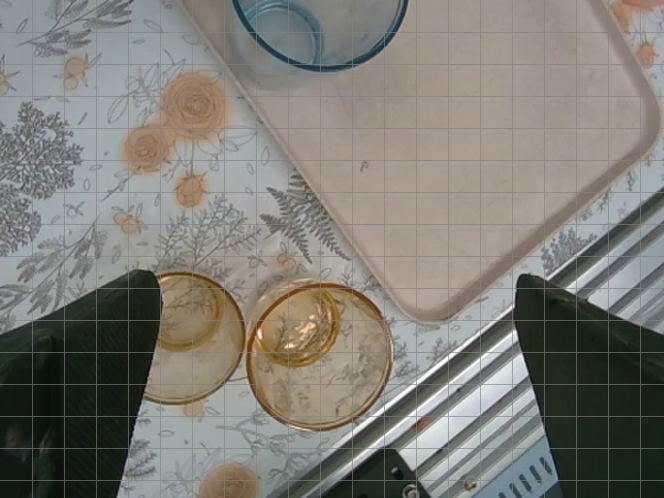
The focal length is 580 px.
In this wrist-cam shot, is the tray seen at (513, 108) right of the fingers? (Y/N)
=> Y.
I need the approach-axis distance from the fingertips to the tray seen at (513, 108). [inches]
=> 10.2 inches.
